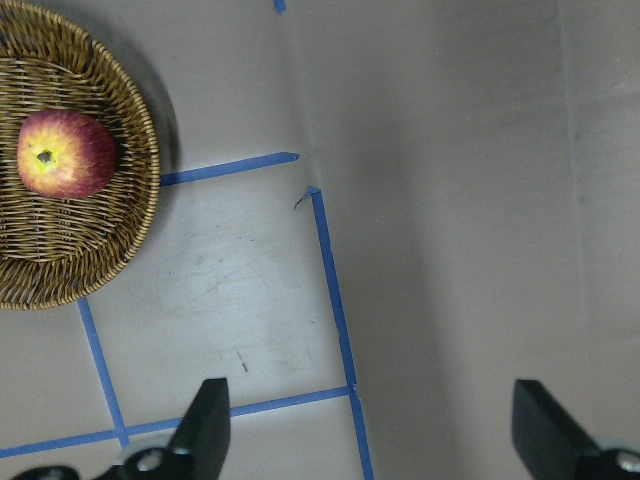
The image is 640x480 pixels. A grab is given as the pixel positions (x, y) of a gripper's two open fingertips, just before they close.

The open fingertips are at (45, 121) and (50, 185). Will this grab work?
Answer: No

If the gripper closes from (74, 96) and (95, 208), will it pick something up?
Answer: Yes

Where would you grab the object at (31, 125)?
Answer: [[43, 104], [89, 205]]

